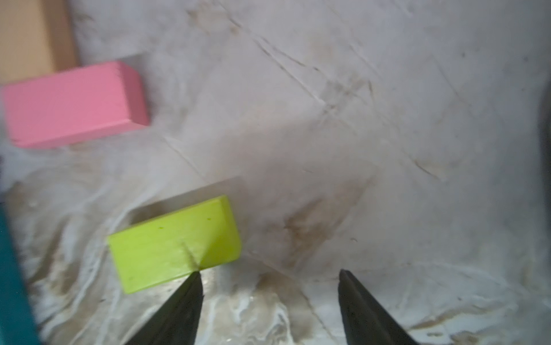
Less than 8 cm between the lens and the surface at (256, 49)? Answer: no
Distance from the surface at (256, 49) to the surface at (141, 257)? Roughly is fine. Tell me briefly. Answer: Approximately 12 cm.
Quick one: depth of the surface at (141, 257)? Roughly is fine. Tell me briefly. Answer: 10 cm, roughly.
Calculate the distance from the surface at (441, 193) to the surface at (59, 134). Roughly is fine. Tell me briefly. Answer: Just about 20 cm.
